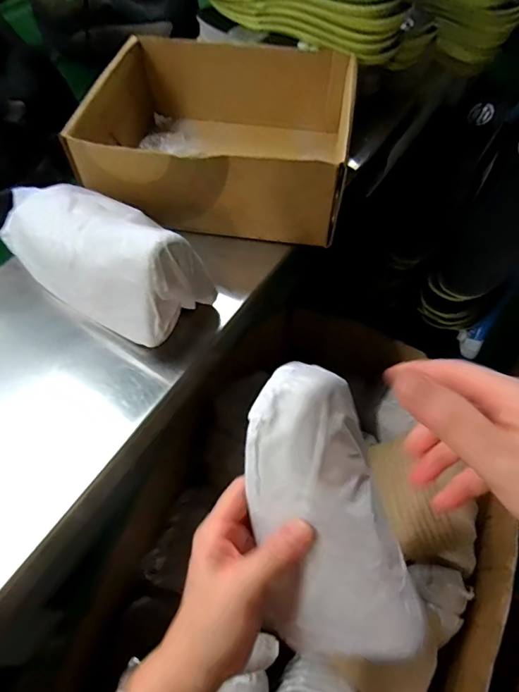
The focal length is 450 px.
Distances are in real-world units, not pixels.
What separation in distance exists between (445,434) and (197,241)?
36.3 cm

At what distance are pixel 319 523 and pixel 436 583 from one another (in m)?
0.35

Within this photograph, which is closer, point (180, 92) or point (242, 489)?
point (242, 489)

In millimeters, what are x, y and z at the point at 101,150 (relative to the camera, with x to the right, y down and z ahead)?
(-146, -181, 418)

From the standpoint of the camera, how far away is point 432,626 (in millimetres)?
518

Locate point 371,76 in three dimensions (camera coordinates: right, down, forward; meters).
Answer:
(0.157, -0.379, 0.637)

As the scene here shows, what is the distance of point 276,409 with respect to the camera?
300 mm

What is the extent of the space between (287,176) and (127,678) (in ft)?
1.29

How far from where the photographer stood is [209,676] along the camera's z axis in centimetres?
27.3

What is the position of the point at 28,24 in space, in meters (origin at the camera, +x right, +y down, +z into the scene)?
(-0.408, -0.568, 0.799)

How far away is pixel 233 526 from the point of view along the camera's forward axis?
0.30 metres

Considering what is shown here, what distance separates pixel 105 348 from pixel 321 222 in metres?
0.23

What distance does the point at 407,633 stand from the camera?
287mm

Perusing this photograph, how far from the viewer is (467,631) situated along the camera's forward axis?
0.54 m

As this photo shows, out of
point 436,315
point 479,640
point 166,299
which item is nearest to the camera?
point 166,299

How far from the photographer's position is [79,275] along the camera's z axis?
37.6cm

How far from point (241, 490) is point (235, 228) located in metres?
0.27

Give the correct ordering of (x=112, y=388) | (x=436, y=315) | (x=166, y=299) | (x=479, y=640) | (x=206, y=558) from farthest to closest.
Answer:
(x=436, y=315)
(x=479, y=640)
(x=112, y=388)
(x=166, y=299)
(x=206, y=558)

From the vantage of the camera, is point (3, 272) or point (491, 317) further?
point (491, 317)

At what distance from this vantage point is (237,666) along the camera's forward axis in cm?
29.2

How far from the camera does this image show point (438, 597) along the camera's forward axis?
0.53 m

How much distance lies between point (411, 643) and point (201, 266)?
305mm

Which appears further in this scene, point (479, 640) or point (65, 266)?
point (479, 640)
